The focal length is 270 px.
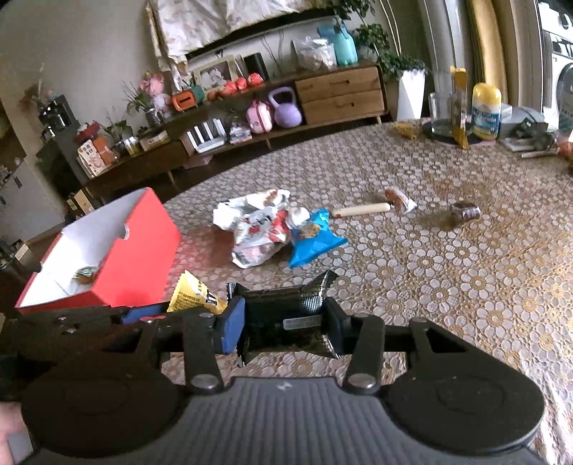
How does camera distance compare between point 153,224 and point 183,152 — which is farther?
point 183,152

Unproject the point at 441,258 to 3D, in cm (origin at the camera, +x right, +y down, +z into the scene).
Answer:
(17.8, 2.2, 26.5)

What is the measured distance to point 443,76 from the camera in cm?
121.5

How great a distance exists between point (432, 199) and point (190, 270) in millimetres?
367

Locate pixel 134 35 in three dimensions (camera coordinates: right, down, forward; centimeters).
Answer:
(-115.1, -157.2, 137.7)

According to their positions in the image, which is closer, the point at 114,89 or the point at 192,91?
the point at 192,91

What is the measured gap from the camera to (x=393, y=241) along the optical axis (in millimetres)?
306

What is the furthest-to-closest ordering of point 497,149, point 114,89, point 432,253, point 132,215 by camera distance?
point 114,89 > point 497,149 > point 132,215 > point 432,253

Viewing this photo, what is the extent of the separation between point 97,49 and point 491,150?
8.640ft

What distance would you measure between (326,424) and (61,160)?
9.069 feet

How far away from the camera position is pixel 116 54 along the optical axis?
4.825 ft

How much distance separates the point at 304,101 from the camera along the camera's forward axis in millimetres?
1462

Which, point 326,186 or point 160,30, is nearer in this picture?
point 326,186

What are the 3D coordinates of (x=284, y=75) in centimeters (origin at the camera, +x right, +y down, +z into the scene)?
(0.8, -108.0, 153.9)

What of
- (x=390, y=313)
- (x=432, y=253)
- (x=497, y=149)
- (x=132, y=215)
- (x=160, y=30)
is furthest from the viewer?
(x=160, y=30)

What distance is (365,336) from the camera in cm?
7.9

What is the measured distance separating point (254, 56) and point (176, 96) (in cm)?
60.1

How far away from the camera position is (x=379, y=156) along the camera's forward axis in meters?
0.452

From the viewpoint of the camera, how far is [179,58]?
1425mm

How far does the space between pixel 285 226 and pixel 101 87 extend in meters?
2.444

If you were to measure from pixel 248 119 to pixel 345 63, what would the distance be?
2.369ft

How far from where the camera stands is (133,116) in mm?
1865

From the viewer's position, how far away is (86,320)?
0.526 ft
